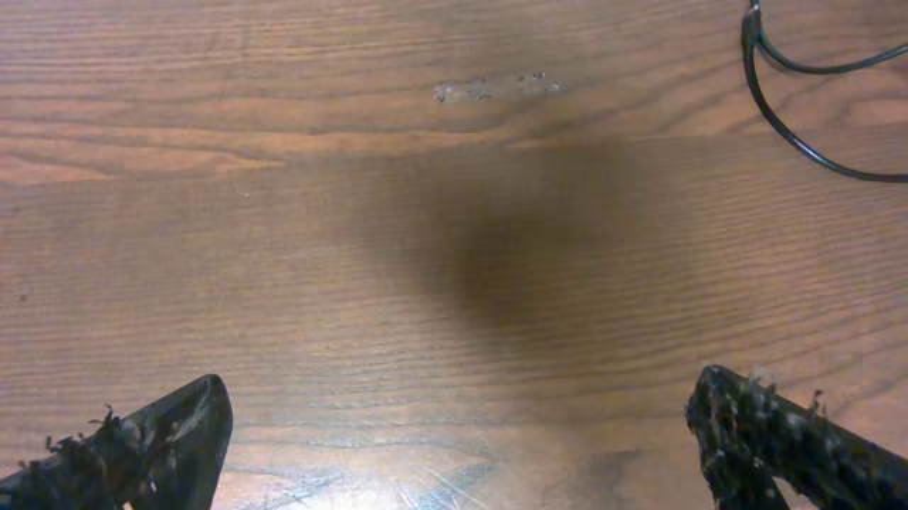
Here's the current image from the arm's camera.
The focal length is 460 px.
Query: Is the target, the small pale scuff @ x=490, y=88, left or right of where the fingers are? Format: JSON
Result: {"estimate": "right"}
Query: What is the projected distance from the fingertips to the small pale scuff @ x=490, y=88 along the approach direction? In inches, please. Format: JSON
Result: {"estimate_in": 9.8}
